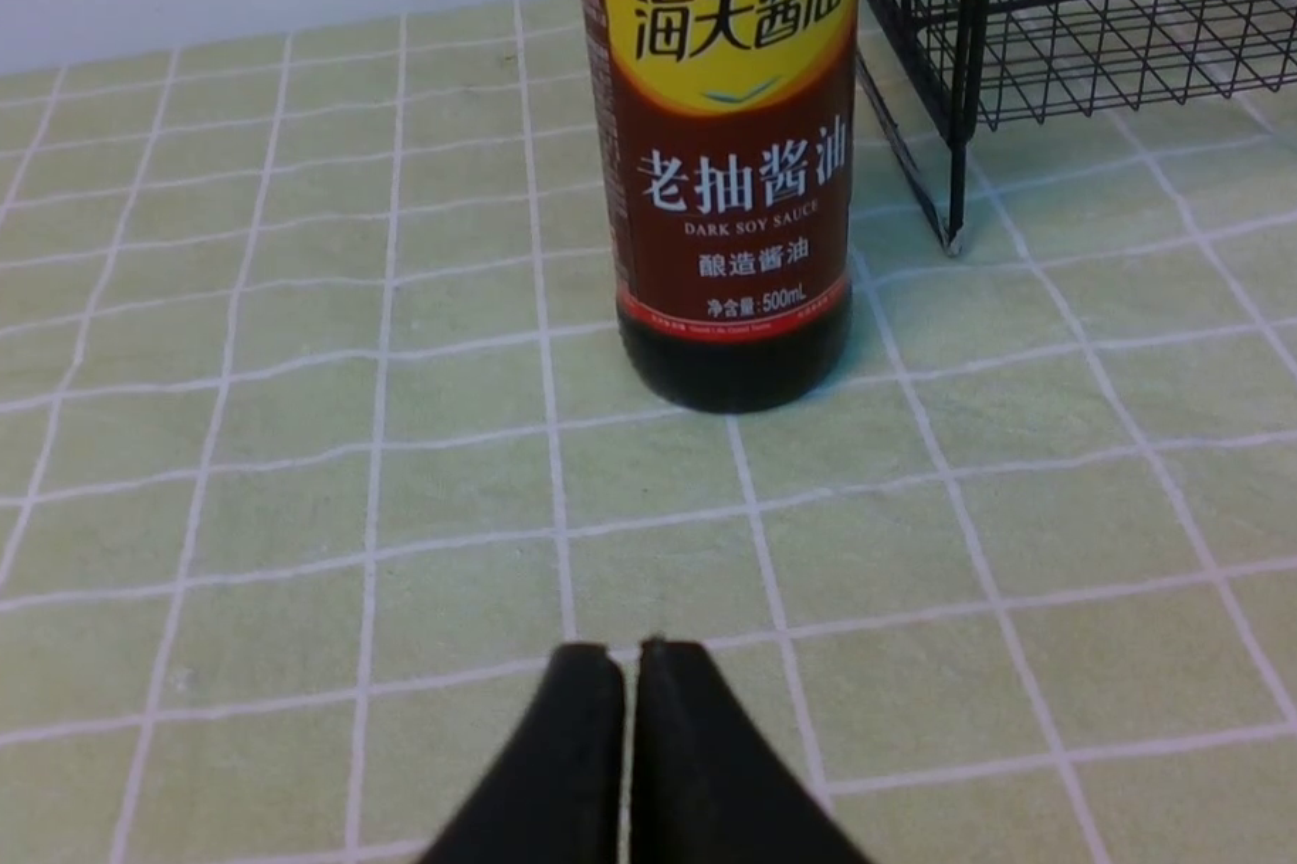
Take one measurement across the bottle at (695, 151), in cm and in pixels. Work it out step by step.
Real size ~ 5.8 cm
Edge pixels: (602, 151), (850, 151)
Size in pixels = 850 - 602 = 248 px
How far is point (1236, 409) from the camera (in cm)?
32.1
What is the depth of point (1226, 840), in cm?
24.1
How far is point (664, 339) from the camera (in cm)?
33.2
